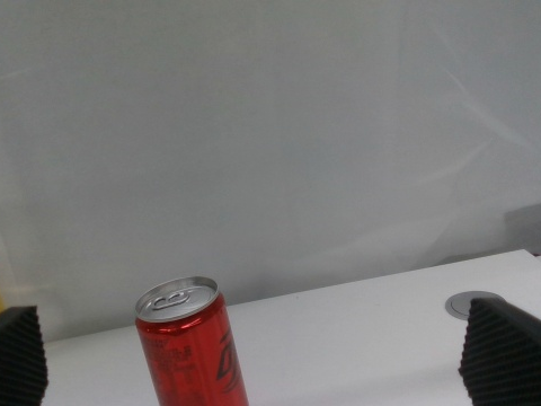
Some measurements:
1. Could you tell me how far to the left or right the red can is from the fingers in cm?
left: 3.8 centimetres
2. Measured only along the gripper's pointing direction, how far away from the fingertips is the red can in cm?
15.2 centimetres
